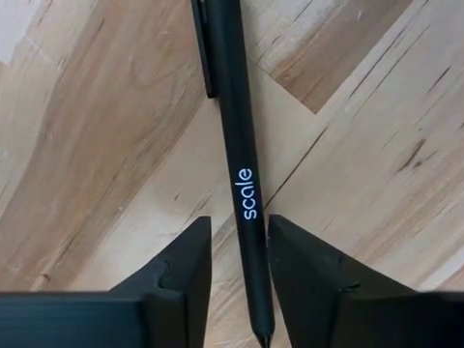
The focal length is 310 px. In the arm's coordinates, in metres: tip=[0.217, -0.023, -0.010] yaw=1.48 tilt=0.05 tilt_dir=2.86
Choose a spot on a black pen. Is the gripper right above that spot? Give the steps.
Black pen: pixel (234, 75)
Going straight down, the gripper lands at: (244, 231)
Offset right in the image ≈ -0.005 m
Offset up in the image ≈ 0.052 m
Image right, in the arm's axes = (cos(yaw), sin(yaw)) = (cos(1.48), sin(1.48)) = (0.091, 0.996)
Image up, in the arm's axes = (-sin(yaw), cos(yaw)) = (-0.996, 0.091)
Move = offset right * image right + offset up * image up = -0.005 * (0.091, 0.996) + 0.052 * (-0.996, 0.091) = (-0.052, 0.000) m
Goal = tip + move = (0.217, -0.023) + (-0.052, 0.000) = (0.165, -0.023) m
Length of the move = sqrt((-0.052)^2 + 0.000^2) = 0.052 m
Lined up (within 0.02 m)? 0.052 >= 0.02, so no
